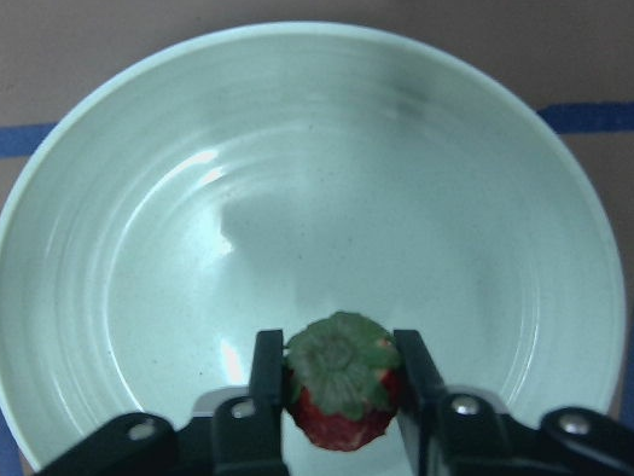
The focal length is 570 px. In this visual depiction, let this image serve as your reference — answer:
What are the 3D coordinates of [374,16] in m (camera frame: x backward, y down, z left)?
(-0.174, -0.069, -0.018)

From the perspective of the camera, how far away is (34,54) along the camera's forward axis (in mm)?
176

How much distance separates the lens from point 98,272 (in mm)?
185

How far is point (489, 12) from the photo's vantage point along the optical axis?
0.572 feet

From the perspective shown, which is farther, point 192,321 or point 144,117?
point 192,321

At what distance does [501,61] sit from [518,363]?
10.0cm

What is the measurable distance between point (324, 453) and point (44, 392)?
0.331 ft

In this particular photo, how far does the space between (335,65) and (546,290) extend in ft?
0.324

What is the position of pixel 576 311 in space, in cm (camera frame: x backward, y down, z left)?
(-18.3, 2.3, -8.3)

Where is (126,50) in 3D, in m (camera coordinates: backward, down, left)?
(-0.176, -0.059, 0.060)

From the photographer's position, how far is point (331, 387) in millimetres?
131

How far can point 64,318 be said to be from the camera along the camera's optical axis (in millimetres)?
187

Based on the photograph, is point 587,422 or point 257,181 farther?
point 257,181

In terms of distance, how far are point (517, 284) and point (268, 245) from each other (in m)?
0.083

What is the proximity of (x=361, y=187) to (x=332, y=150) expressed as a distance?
0.015 metres

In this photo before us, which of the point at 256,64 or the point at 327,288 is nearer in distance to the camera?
the point at 256,64

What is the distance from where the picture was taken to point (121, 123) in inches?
6.45

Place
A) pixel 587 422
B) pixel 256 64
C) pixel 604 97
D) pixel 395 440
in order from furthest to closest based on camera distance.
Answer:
pixel 395 440, pixel 604 97, pixel 256 64, pixel 587 422

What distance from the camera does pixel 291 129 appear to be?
175 mm

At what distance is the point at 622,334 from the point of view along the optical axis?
174mm

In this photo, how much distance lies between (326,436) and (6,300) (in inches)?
4.44

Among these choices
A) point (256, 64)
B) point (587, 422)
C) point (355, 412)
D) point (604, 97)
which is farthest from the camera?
point (604, 97)

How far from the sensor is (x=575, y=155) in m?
0.187
